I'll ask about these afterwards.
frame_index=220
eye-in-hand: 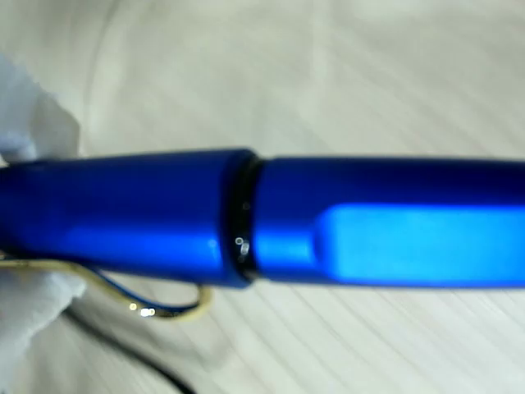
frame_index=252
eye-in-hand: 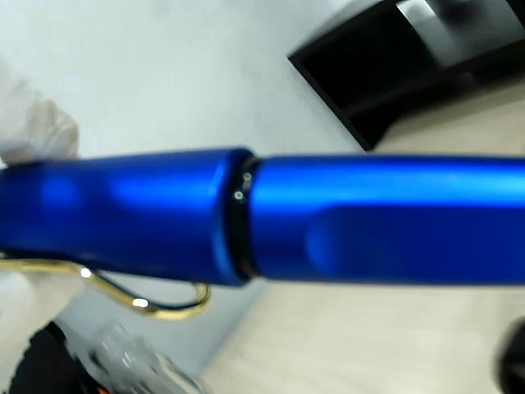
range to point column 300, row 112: 41.6 cm
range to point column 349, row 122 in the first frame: 12.9 cm
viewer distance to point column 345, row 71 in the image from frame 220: 12.9 cm
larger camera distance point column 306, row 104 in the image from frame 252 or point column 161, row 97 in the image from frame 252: Point column 306, row 104 in the image from frame 252
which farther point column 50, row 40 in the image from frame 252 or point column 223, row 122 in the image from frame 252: Point column 223, row 122 in the image from frame 252
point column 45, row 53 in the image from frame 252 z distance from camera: 31.2 cm
